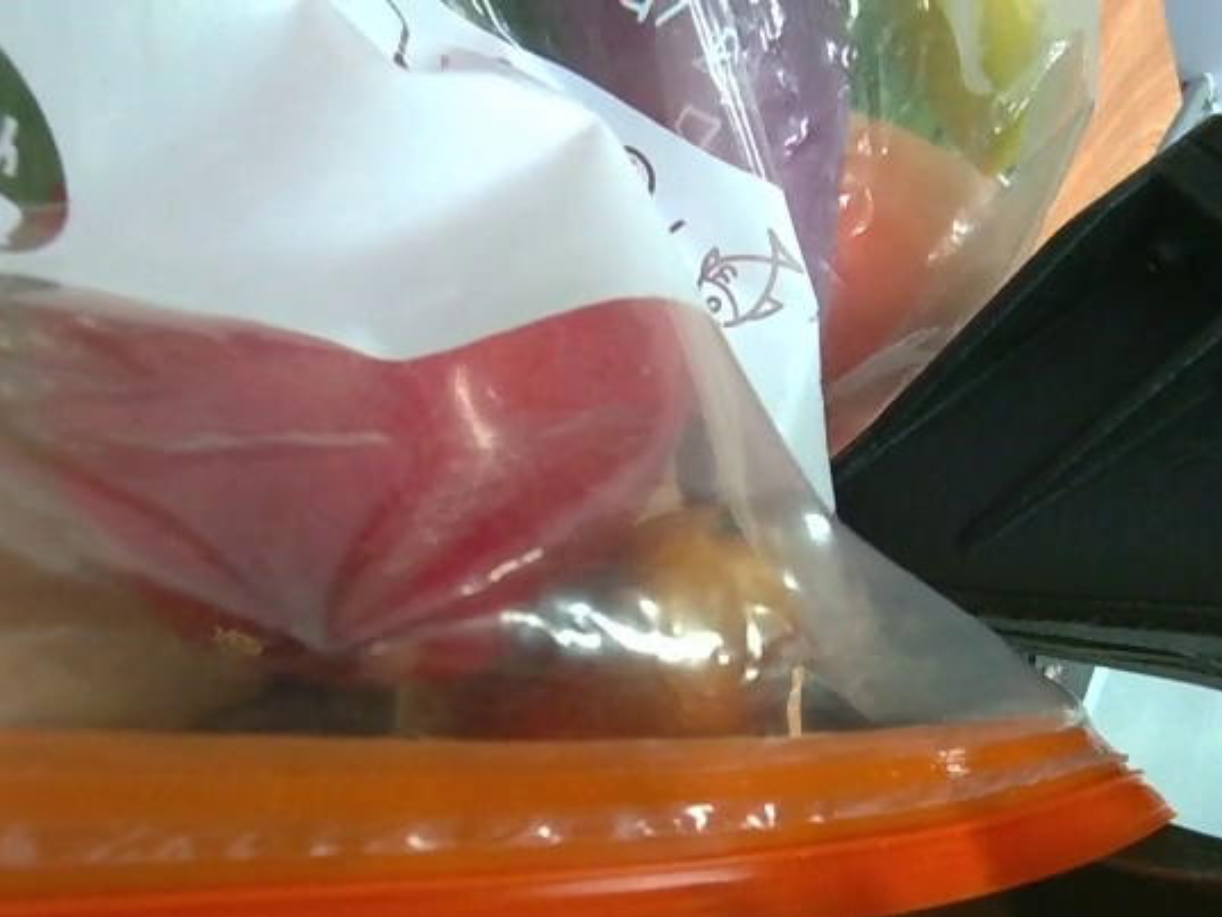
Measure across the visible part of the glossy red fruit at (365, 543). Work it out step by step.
Real size ≈ 3.0 cm
Opposite edges: (365, 658), (366, 358)
Apparent size = √((366 − 365)² + (658 − 358)²) = 300 px
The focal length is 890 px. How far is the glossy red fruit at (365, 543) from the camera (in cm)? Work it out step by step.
Depth = focal length × real size ÷ apparent size = 890 × 3.0 ÷ 300 = 8.9 cm
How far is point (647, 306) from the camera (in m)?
0.10
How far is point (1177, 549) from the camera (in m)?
0.11
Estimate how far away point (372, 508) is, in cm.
8.9
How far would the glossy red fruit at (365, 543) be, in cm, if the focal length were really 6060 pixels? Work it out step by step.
Depth = focal length × real size ÷ apparent size = 6060 × 3.0 ÷ 300 = 60.6 cm
